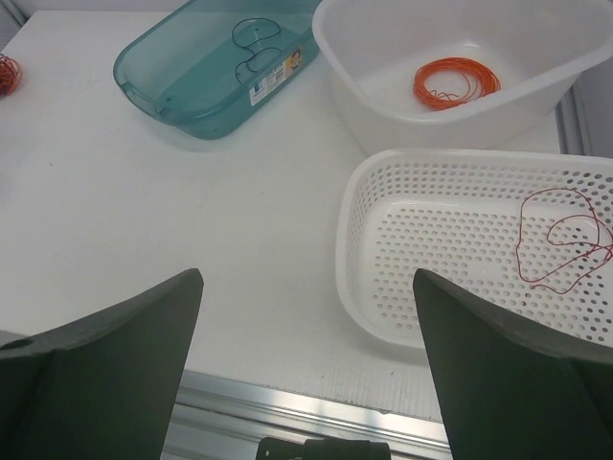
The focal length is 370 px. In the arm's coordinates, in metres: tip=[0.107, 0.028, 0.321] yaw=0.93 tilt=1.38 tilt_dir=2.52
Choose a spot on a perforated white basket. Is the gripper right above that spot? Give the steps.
Perforated white basket: at (437, 211)
Spot straight below the gripper: (334, 382)
Offset right in the picture ~ 0.148 m
Offset up in the picture ~ 0.215 m
Picture right, in the arm's axes = (cos(yaw), sin(yaw)) = (cos(0.93), sin(0.93)) = (0.598, 0.802)
Picture up, in the arm's axes = (-sin(yaw), cos(yaw)) = (-0.802, 0.598)
Move = offset right * picture right + offset up * picture up = 0.148 * (0.598, 0.802) + 0.215 * (-0.802, 0.598) = (-0.084, 0.247) m
Target = tip + move = (0.107, 0.028) + (-0.084, 0.247) = (0.023, 0.275) m
Distance to move = sqrt((-0.084)**2 + 0.247**2) = 0.261 m
Lined up (within 0.02 m)? 0.261 >= 0.02, so no
